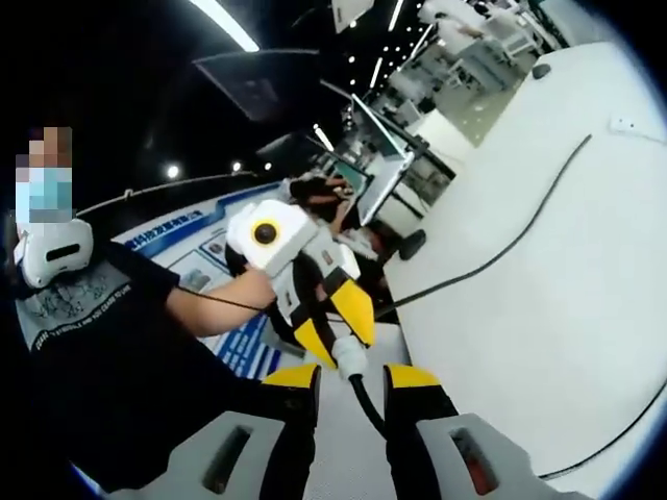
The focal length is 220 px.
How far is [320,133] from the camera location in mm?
4456

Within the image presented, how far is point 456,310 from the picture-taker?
32.0 cm

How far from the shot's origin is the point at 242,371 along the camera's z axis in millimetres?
1155

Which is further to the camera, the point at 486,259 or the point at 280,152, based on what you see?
the point at 280,152

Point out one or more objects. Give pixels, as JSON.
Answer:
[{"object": "cable", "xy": [365, 402]}]

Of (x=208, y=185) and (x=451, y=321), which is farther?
(x=208, y=185)

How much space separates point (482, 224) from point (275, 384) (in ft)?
1.446

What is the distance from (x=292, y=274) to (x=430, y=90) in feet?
18.736

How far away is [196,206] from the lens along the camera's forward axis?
1954 millimetres

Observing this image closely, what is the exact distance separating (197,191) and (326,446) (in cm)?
275.2

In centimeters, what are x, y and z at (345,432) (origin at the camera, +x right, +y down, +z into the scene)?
(0.3, 24.9, 24.3)

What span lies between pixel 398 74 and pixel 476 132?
3044 millimetres

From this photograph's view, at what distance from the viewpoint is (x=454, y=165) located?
1680 mm

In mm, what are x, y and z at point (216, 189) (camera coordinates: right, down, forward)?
(-1673, -919, 2448)

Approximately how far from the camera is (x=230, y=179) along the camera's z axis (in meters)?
2.771

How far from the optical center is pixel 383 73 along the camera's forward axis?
3.664 meters

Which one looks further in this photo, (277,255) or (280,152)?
(280,152)

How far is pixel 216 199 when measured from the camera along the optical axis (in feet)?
7.646
